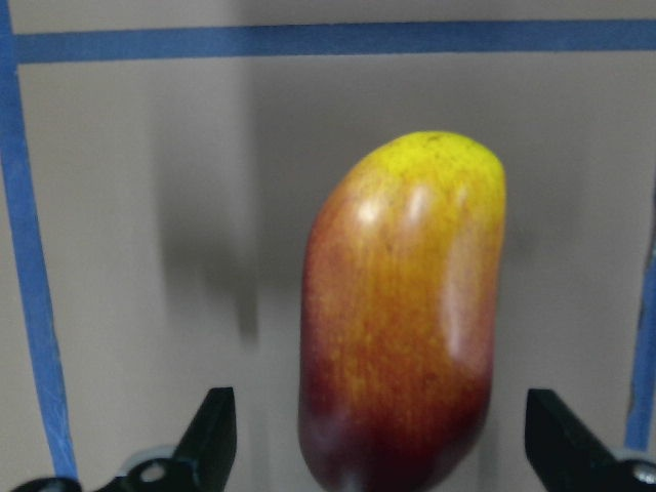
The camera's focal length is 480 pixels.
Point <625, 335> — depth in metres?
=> about 0.193 meters
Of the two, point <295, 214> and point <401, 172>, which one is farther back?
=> point <295, 214>
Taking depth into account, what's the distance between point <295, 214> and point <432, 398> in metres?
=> about 0.083 meters
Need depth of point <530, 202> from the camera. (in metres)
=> about 0.179 meters
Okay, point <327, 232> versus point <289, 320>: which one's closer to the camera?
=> point <327, 232>
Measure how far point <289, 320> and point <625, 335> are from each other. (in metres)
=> about 0.136 meters
